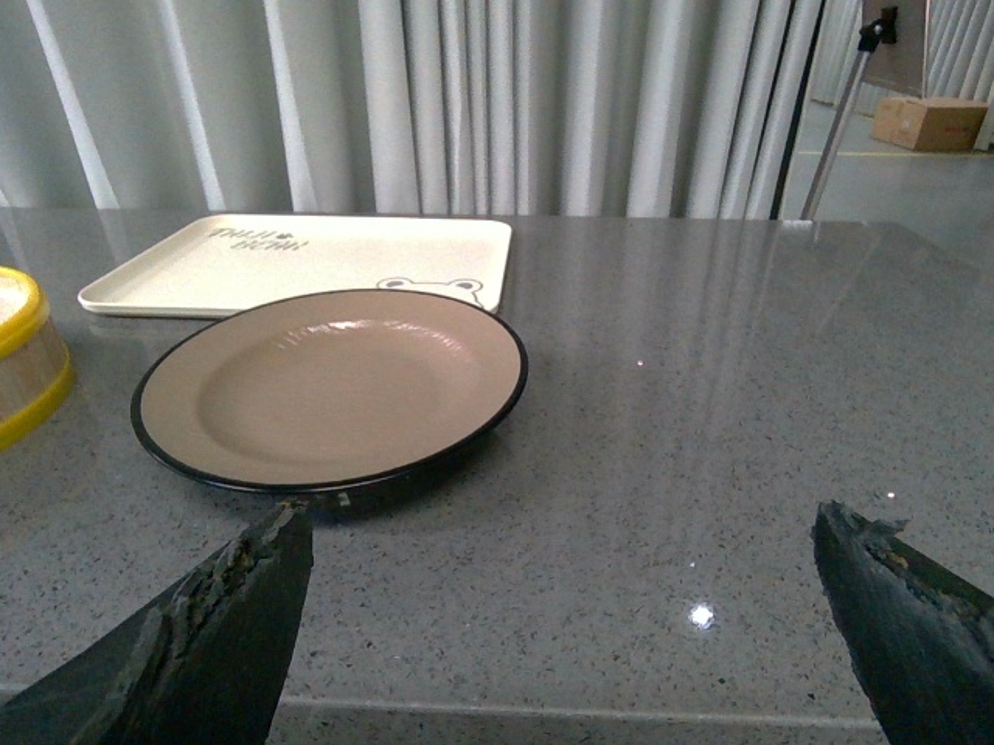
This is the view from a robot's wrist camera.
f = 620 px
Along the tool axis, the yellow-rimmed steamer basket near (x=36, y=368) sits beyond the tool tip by 0.269 m.
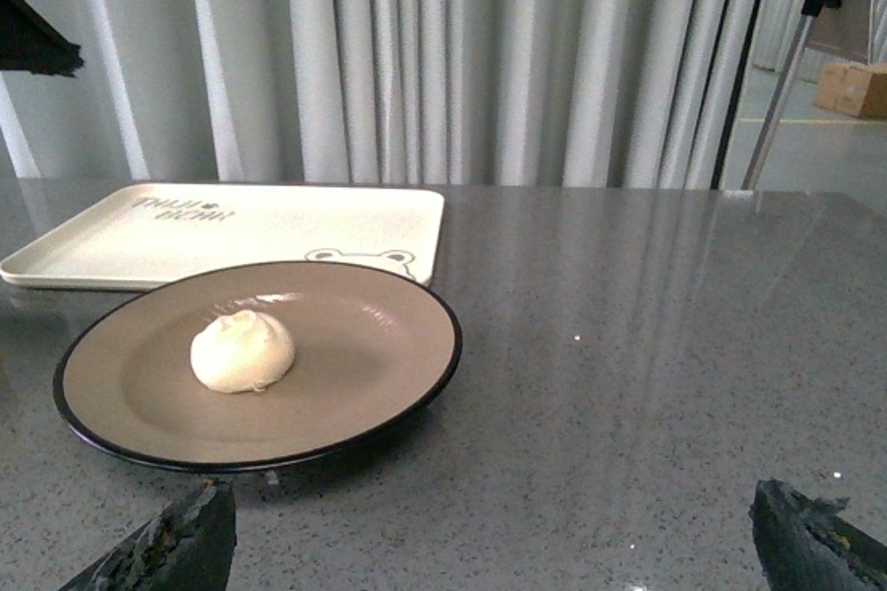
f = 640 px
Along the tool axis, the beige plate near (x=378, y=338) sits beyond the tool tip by 0.283 m.
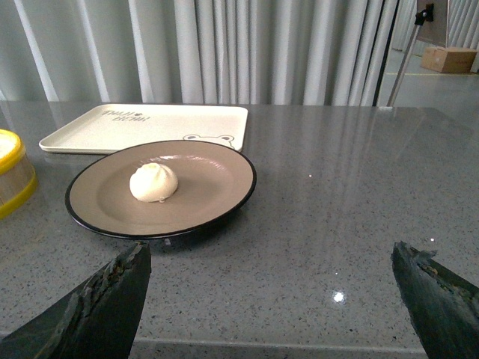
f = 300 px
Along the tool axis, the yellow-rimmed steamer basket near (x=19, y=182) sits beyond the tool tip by 0.264 m.
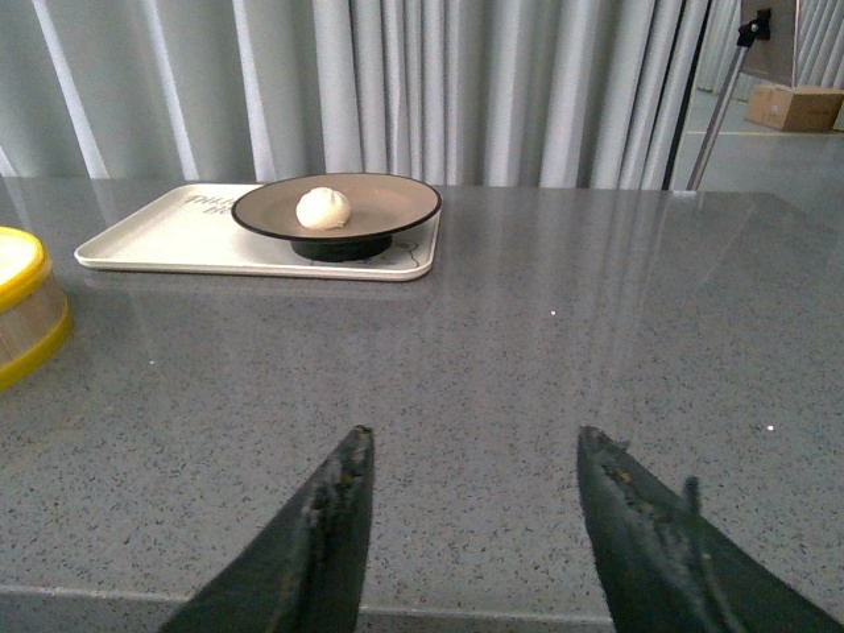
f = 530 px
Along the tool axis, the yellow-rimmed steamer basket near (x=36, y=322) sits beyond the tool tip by 0.261 m.
